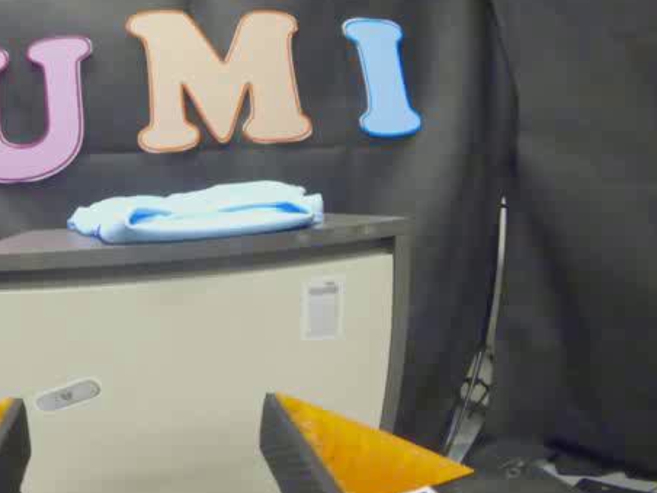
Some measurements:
Checking: how far is the cabinet at (x=195, y=435) from my camera right now? Reply in plain English.

The cabinet at (x=195, y=435) has a depth from the camera of 15.1 inches.

Judge whether point (x=38, y=210) lies more than 20 inches away from the camera. Write 1 for yes and 0 for no.

1

Camera distance of the clothes at (x=199, y=211)? Reply in plain English.

The depth of the clothes at (x=199, y=211) is 14.7 inches.

Would you say point (x=215, y=112) sits under 20 inches away from the camera? Write 1 for yes and 0 for no.

0

